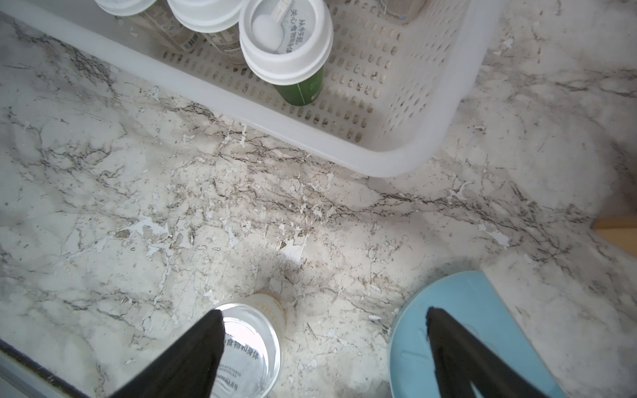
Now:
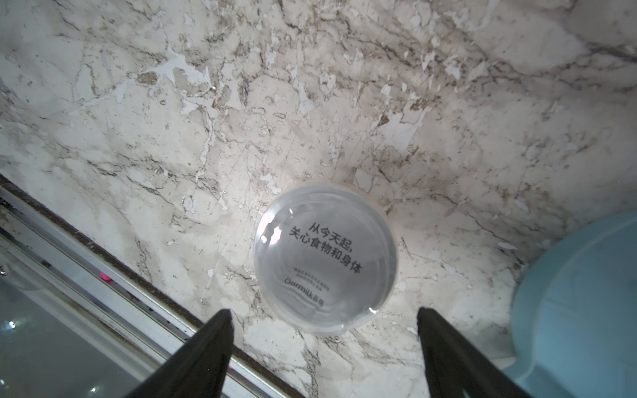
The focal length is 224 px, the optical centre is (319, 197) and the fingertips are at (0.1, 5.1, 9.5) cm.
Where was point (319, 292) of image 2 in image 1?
[234, 379]
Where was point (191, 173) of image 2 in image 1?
[151, 298]
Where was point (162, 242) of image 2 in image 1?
[120, 363]
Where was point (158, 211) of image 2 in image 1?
[120, 334]
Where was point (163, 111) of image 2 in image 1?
[132, 255]
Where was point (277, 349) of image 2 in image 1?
out of view
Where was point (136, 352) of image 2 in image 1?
out of view
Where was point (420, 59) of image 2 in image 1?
[298, 208]
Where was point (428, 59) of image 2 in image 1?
[302, 207]
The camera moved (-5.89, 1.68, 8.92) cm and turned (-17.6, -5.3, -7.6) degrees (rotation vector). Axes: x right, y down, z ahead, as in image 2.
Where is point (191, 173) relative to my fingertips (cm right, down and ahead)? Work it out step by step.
Match in image 1: (151, 298)
Lens distortion: small, but non-square pixels can throw off triangulation
Depth ≈ 17.9 cm
Right of the camera = (x - centre x) · depth / focal length = (191 - 319) · 17.9 / 224 = -10.2 cm
Down from the camera = (y - centre y) · depth / focal length = (173 - 197) · 17.9 / 224 = -1.9 cm
From the fingertips = (right, down, depth) - fingertips = (-10.2, -1.9, 17.9) - (0.1, 5.1, 9.5) = (-10.3, -7.0, 8.4) cm
Between the fingers? no
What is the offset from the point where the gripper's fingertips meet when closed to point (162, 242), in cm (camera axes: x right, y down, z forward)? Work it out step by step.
Match in image 1: (120, 363)
Lens distortion: small
Corrected for the turn = (120, 363) rotated by (17.6, 5.3, 7.6) degrees = (165, 247)
Parallax in y = 247 - 242 = 5 px, too small to triangulate
Depth ≈ 19.7 cm
Right of the camera ≈ -14.0 cm
Down from the camera ≈ 3.8 cm
From the fingertips = (right, down, depth) - fingertips = (-14.0, 3.8, 19.7) - (0.1, 5.1, 9.5) = (-14.1, -1.3, 10.2) cm
Between the fingers? no
